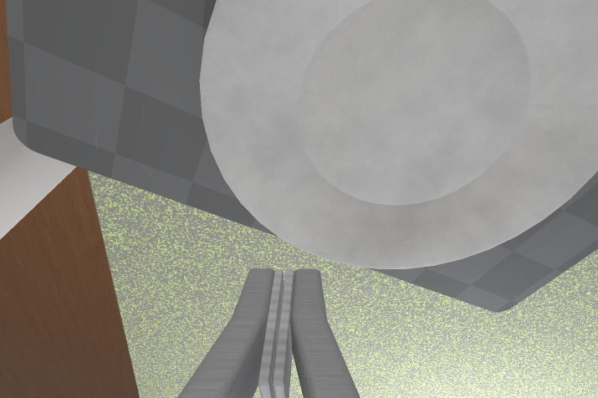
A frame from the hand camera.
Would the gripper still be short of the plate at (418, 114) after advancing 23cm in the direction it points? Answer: No.
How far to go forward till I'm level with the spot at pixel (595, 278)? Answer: Projected onto the approach axis, the distance from the fingertips to the spot at pixel (595, 278) comes to 14.0cm.
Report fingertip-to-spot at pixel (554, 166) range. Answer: Measured from the fingertips, the spot at pixel (554, 166) is 20.9cm away.
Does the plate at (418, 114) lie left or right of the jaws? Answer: The plate at (418, 114) lies to the gripper's right.
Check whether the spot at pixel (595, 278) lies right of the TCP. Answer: Yes.
